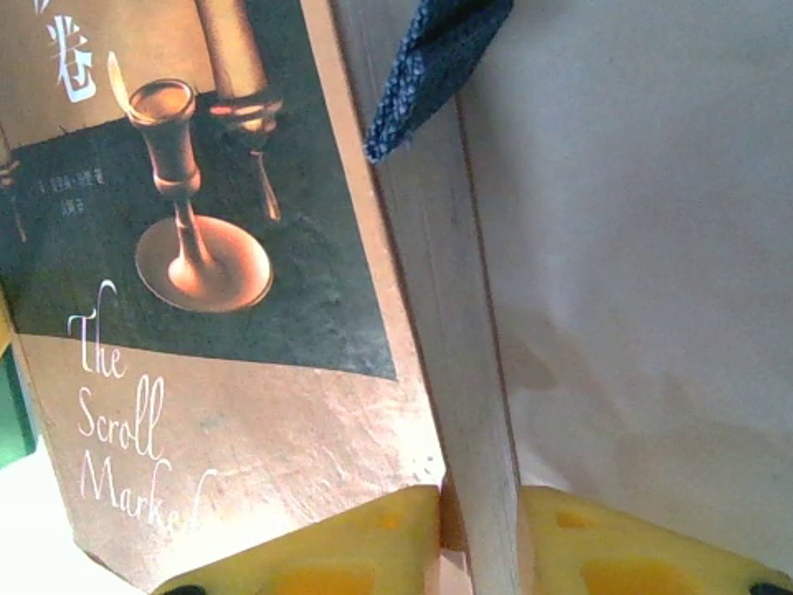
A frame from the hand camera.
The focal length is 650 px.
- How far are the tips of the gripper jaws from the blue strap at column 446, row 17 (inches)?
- 2.6 inches.
